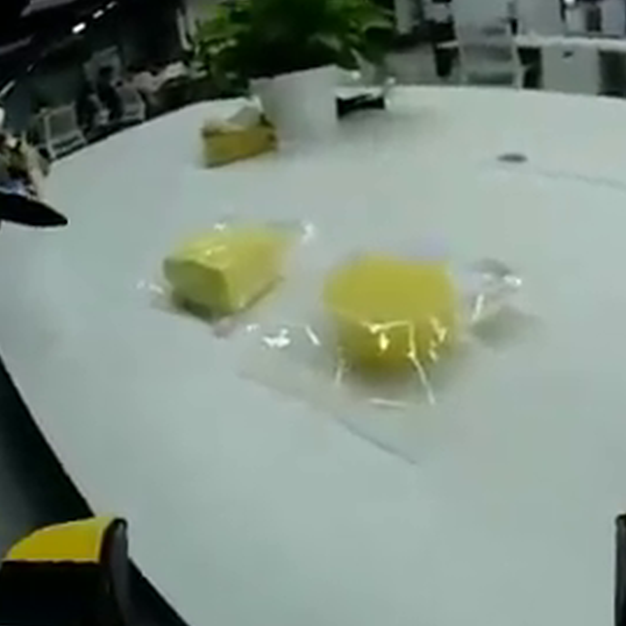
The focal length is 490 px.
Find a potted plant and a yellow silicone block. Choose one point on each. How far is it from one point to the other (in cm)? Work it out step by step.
Potted plant: at (285, 38), depth ≈ 74.9 cm
Yellow silicone block: at (394, 306), depth ≈ 28.4 cm
Difference in the image plane ≈ 49.0 cm
Depth difference = 74.9 − 28.4 = 46.5 cm
Total distance = √(difference in the image plane² + depth difference²) = √(49.0² + 46.5²) = 67.6 cm
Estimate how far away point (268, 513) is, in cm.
21.6
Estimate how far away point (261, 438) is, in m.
0.26
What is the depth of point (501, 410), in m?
0.25
